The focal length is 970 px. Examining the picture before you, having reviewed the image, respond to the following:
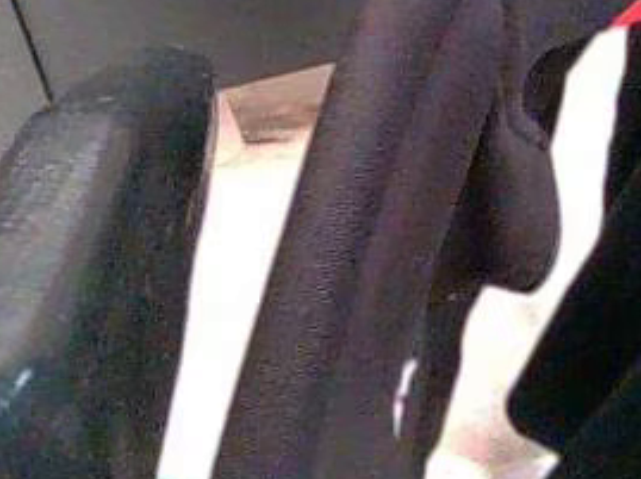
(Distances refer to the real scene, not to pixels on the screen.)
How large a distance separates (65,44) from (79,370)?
0.673 metres

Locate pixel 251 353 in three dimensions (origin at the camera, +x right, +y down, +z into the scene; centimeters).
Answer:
(-0.8, 1.2, 11.1)

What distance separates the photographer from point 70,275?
0.207 ft

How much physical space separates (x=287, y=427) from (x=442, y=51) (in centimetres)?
5.5

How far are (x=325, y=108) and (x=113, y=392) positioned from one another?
60 millimetres

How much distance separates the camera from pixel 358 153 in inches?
4.48

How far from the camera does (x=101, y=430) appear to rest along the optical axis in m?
0.066

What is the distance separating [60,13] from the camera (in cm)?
66.9

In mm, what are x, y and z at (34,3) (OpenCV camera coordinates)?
(-199, -164, 653)

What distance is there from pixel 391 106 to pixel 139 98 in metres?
0.046

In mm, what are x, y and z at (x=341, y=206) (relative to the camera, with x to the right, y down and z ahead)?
(3, -4, 112)

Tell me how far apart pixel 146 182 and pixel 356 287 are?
0.165 feet

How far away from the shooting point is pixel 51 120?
76mm

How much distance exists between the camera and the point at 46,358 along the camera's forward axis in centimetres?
6.0

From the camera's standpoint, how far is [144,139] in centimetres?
7.5

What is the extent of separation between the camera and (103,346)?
0.211ft

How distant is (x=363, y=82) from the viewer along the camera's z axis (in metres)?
0.116
